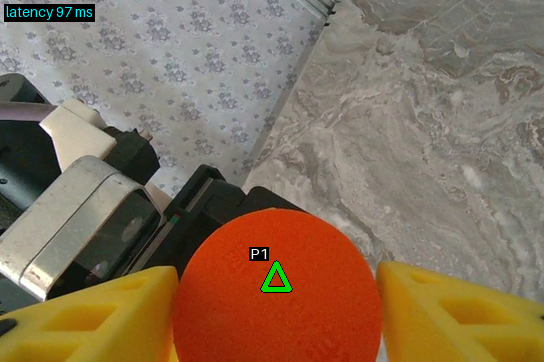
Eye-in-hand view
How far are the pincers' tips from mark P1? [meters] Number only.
0.010
